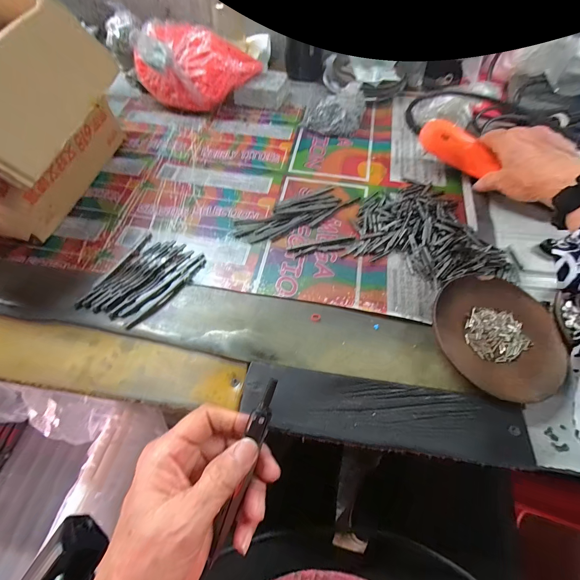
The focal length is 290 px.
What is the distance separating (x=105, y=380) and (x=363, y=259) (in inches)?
10.80

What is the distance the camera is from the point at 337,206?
35.5 cm

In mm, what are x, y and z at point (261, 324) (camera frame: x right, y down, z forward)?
(-28, 34, 279)

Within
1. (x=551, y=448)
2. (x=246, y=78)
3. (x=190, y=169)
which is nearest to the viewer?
(x=551, y=448)

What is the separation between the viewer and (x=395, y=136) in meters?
0.42

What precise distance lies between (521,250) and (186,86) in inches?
19.36

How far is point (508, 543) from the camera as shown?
1.150 ft

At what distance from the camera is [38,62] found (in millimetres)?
285

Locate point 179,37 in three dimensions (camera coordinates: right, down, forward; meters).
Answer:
(-0.156, -0.357, 0.409)

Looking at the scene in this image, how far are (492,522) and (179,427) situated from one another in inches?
16.97

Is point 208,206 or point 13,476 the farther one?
point 13,476

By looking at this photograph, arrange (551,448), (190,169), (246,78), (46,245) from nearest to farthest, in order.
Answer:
(551,448) < (46,245) < (190,169) < (246,78)

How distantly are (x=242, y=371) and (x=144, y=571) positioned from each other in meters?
0.14

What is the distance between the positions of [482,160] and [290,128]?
0.864ft

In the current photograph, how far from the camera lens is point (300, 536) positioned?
1.124 ft

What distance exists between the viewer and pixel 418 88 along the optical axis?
47.6cm

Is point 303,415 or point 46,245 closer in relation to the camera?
point 303,415

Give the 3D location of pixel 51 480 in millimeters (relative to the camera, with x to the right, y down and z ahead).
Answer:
(-384, 308, 465)

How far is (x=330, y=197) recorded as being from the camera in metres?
0.36

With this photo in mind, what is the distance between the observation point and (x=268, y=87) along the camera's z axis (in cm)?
43.8

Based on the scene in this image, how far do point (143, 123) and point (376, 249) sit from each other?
400 mm

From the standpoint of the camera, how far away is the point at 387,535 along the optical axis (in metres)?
0.35

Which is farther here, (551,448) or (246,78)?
(246,78)
